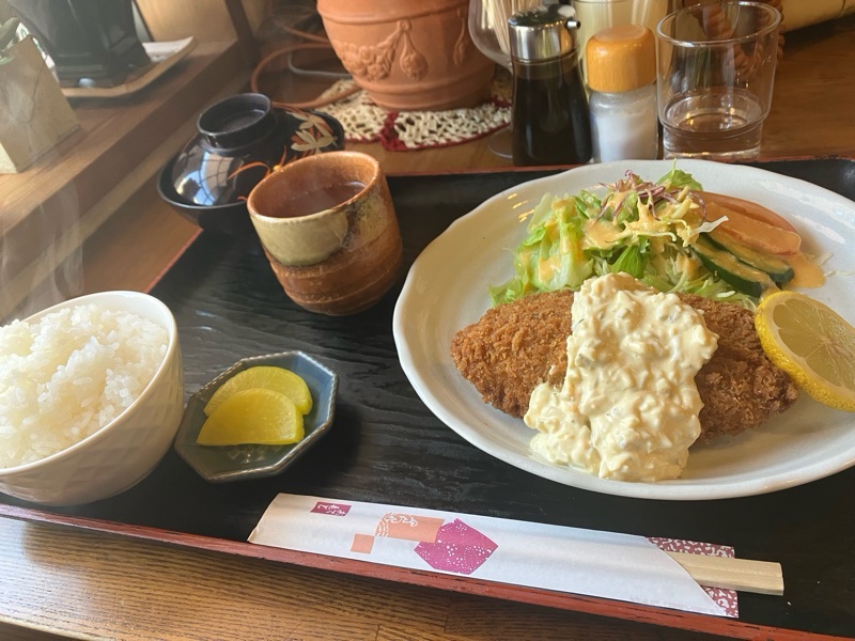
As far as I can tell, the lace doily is 661 millimetres from the camera.
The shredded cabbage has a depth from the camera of 451 millimetres.
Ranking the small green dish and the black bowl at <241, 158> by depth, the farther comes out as the black bowl.
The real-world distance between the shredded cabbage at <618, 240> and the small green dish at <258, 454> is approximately 208 millimetres.
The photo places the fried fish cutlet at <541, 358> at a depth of 394 millimetres.
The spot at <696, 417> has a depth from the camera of 354 millimetres.
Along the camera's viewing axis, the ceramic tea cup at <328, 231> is 443 millimetres out.
